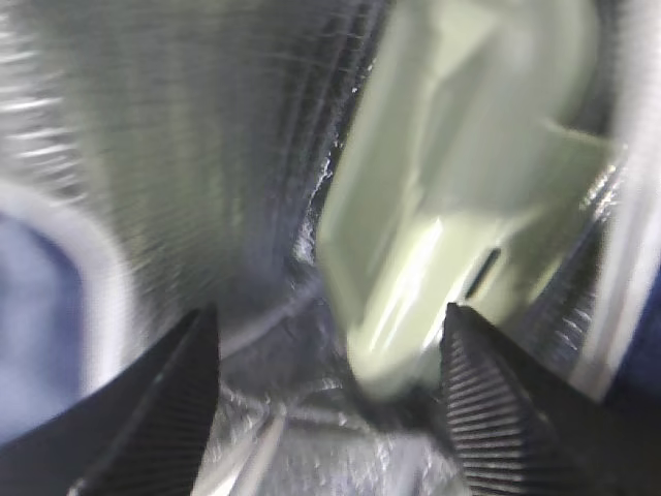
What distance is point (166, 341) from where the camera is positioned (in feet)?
0.32

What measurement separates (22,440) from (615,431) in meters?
0.08

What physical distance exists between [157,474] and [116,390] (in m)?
0.01

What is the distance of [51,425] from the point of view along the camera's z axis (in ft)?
0.23

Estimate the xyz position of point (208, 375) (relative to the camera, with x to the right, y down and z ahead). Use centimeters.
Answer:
(-2.7, 3.1, 10.8)

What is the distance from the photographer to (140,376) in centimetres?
8.6

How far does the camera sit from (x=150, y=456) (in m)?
0.08

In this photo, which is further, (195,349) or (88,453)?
(195,349)

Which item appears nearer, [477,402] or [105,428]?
[105,428]

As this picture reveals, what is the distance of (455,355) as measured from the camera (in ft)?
0.35

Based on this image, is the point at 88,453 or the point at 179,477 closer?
the point at 88,453

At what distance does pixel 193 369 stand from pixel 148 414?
22 mm

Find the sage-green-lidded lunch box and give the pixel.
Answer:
(454, 197)

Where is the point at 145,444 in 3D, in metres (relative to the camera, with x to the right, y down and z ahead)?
(-0.028, 0.032, 0.075)

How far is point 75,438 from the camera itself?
0.224ft

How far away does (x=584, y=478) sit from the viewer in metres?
0.06

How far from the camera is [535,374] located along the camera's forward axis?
0.281ft
